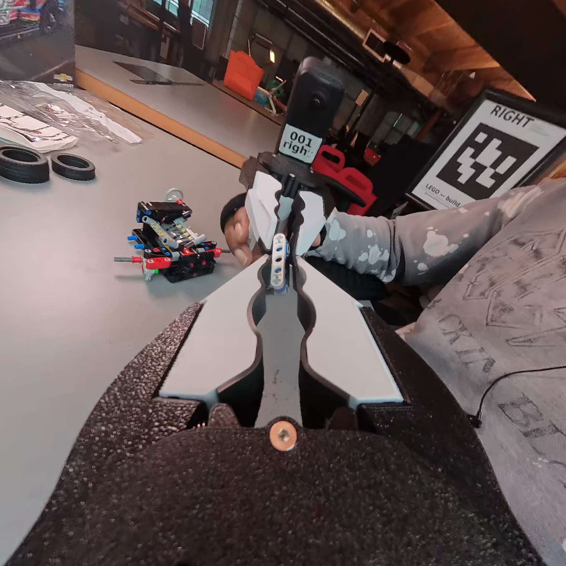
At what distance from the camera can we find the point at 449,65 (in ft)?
14.66

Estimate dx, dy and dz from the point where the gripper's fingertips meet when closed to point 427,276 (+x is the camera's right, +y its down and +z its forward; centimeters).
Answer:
(24.7, 0.3, 25.5)

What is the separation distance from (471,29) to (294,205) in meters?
4.84

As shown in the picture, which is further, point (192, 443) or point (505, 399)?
point (505, 399)

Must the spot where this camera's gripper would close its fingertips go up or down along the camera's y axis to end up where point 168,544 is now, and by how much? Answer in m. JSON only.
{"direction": "down", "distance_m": 0.056}

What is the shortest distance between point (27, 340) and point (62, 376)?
37 millimetres

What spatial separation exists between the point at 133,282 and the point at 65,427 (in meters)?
0.13

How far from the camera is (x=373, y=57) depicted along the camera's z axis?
462.8cm

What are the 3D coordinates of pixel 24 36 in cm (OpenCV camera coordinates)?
(-40.7, -38.7, 37.3)

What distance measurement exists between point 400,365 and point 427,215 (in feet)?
1.36

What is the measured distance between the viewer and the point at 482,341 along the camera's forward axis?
0.842 feet

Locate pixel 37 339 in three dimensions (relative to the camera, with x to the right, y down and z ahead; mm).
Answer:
(-170, 39, 165)

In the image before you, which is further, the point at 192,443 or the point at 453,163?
the point at 453,163

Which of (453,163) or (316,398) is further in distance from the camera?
(453,163)

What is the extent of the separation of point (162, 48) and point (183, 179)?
4.57 metres

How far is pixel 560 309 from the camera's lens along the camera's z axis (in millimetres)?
215

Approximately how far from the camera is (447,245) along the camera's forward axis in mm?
369

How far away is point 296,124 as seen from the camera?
230 millimetres

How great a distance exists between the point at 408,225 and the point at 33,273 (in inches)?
19.01

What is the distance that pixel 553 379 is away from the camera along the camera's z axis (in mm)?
200

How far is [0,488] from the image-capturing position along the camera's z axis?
115 mm

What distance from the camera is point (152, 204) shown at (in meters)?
0.26

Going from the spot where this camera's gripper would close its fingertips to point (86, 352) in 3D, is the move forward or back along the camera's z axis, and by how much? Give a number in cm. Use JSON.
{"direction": "forward", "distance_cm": 2.0}

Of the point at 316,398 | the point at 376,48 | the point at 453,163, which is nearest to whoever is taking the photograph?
the point at 316,398

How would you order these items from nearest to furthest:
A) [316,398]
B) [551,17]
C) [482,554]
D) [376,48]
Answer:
[482,554]
[316,398]
[551,17]
[376,48]

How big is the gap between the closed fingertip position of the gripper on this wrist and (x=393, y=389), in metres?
0.10

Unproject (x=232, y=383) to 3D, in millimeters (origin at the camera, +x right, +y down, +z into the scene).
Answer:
(-14, 28, 66)
